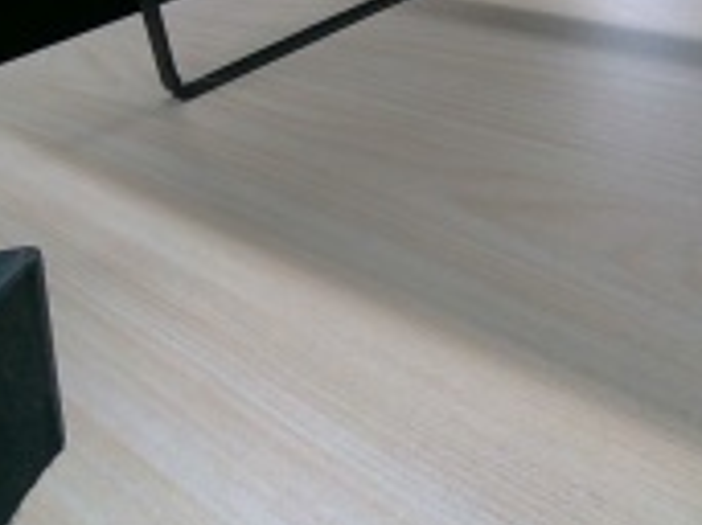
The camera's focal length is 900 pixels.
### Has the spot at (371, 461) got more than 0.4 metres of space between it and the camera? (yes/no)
no

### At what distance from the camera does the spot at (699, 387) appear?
21 centimetres

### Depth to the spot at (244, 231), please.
30 centimetres

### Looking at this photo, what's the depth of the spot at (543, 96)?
36 centimetres

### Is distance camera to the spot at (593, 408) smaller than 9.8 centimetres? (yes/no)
no

